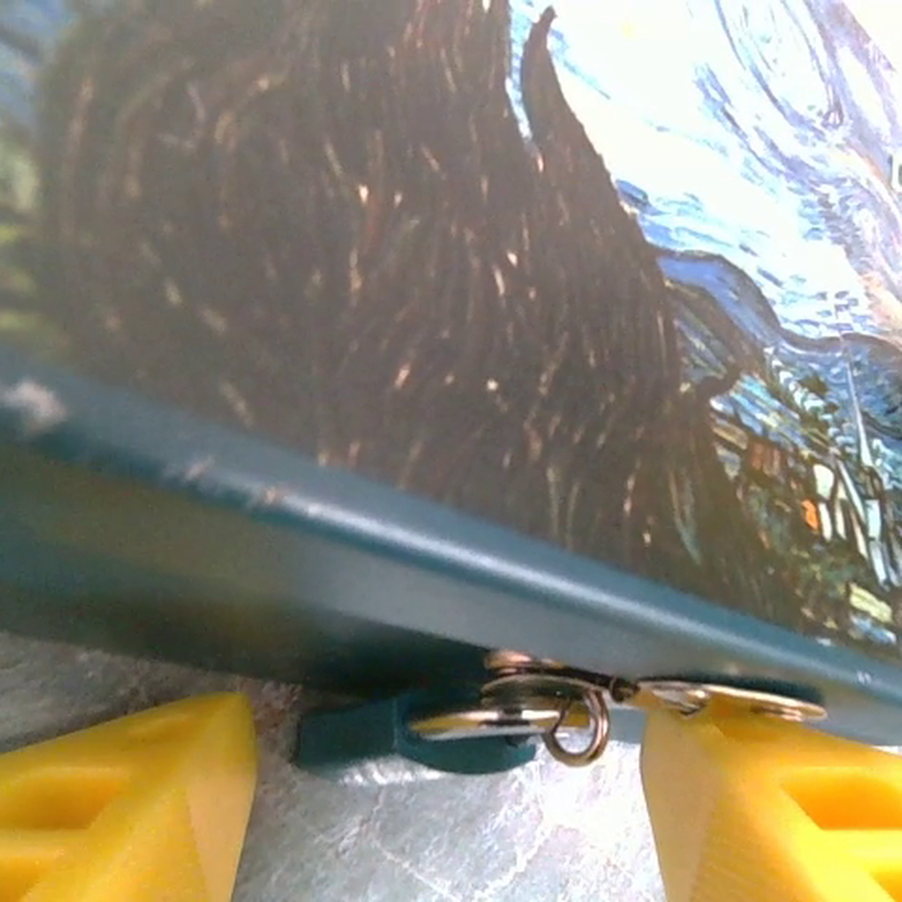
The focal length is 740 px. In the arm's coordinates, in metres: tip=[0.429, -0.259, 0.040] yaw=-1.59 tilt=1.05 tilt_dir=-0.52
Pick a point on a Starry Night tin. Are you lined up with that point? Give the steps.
Starry Night tin: at (337, 282)
Spot straight below the gripper: (447, 726)
Gap right in the image ≈ -0.046 m
Gap up in the image ≈ 0.019 m
Image right, in the arm's axes = (cos(yaw), sin(yaw)) = (cos(-1.59), sin(-1.59)) = (-0.019, -1.000)
Image up, in the arm's axes = (-sin(yaw), cos(yaw)) = (1.000, -0.019)
Move = gap right * image right + gap up * image up = -0.046 * (-0.019, -1.000) + 0.019 * (1.000, -0.019) = (0.020, 0.046) m
Target = tip + move = (0.429, -0.259) + (0.020, 0.046) = (0.449, -0.213) m
Distance to move = sqrt(0.020^2 + 0.046^2) = 0.050 m
Lined up (within 0.02 m)? 0.050 >= 0.02, so no
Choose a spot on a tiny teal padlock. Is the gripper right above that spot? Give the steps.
Tiny teal padlock: at (382, 730)
Spot straight below the gripper: (447, 726)
Gap right in the image ≈ -0.006 m
Gap up in the image ≈ 0.000 m
Image right, in the arm's axes = (cos(yaw), sin(yaw)) = (cos(-1.59), sin(-1.59)) = (-0.019, -1.000)
Image up, in the arm's axes = (-sin(yaw), cos(yaw)) = (1.000, -0.019)
Move = gap right * image right + gap up * image up = -0.006 * (-0.019, -1.000) + 0.000 * (1.000, -0.019) = (0.000, 0.006) m
Target = tip + move = (0.429, -0.259) + (0.000, 0.006) = (0.429, -0.253) m
Distance to move = sqrt(0.000^2 + 0.006^2) = 0.006 m
Lined up (within 0.02 m)? 0.006 < 0.02, so yes
